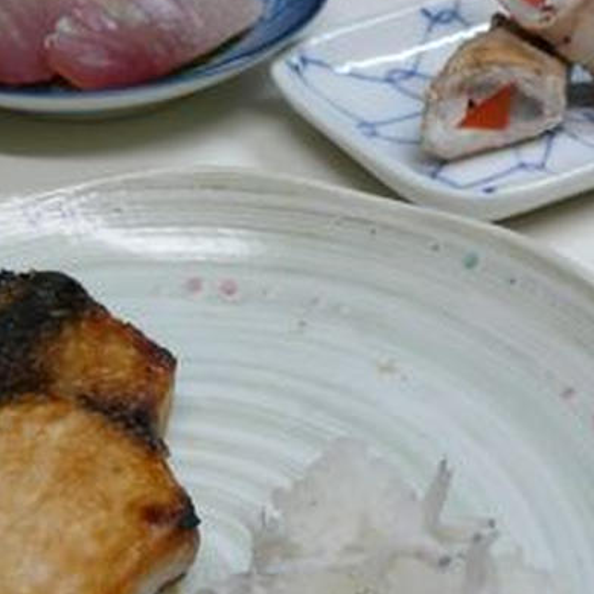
the rolled meat with carrot seen at <494, 95> width estimate	0.04 m
the carrot slice inside roll seen at <491, 110> camera depth	0.65 m
